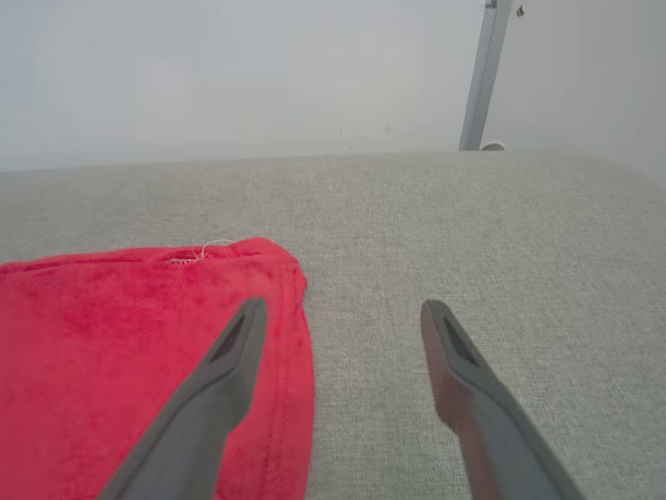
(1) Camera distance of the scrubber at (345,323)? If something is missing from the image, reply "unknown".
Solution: unknown
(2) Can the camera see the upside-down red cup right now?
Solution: no
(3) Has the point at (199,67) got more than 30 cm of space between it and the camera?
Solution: yes
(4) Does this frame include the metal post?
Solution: yes
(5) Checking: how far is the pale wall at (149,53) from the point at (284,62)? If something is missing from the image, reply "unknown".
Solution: 15.5 cm
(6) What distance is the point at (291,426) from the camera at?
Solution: 17.2 cm
